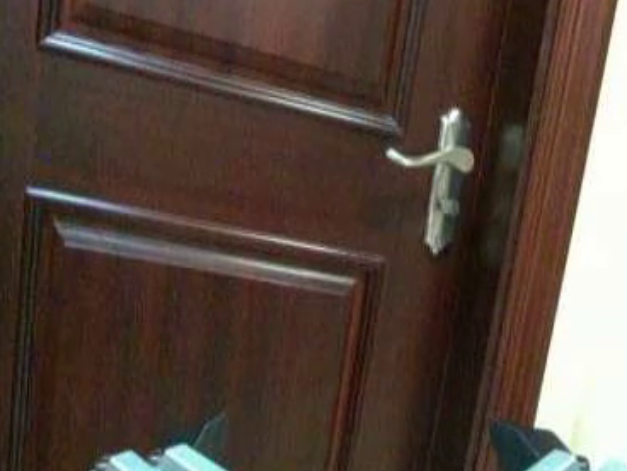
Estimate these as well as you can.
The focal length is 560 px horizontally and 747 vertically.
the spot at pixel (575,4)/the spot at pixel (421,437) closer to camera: spot at pixel (575,4)
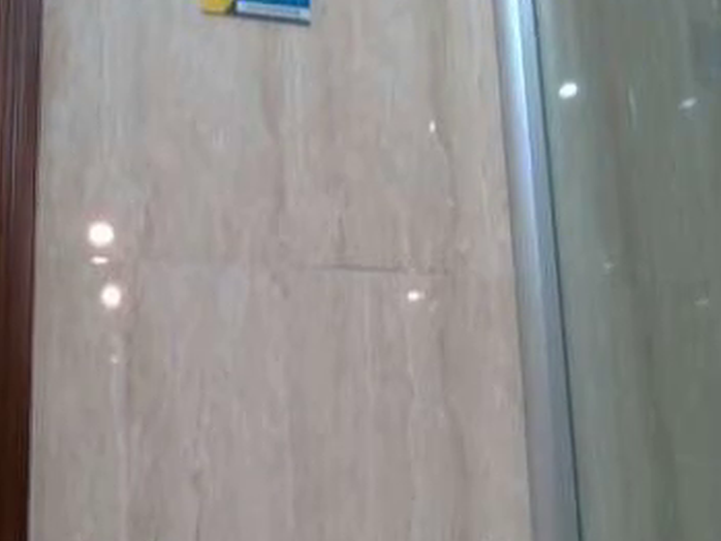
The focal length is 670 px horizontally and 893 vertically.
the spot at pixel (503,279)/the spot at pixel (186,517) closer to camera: spot at pixel (186,517)
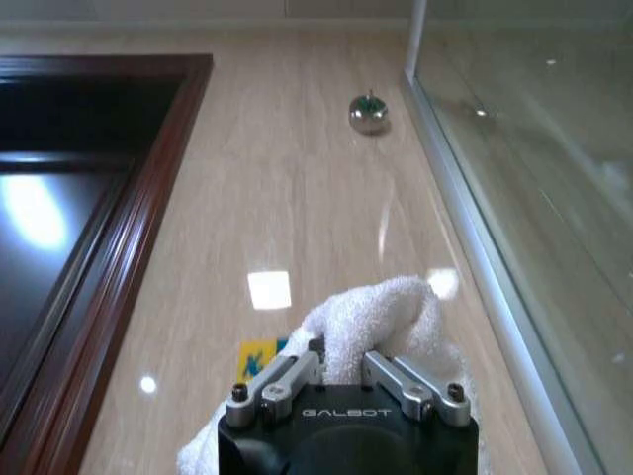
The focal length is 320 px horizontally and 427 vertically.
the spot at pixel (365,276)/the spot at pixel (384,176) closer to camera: spot at pixel (365,276)
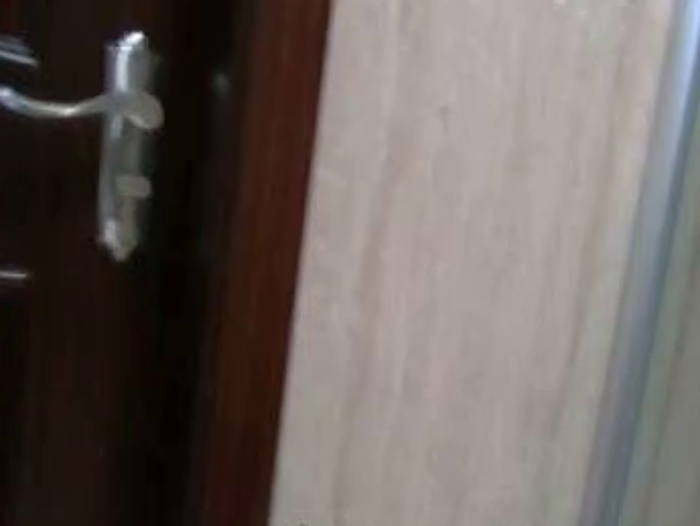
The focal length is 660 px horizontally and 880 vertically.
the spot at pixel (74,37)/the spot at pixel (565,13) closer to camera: spot at pixel (74,37)
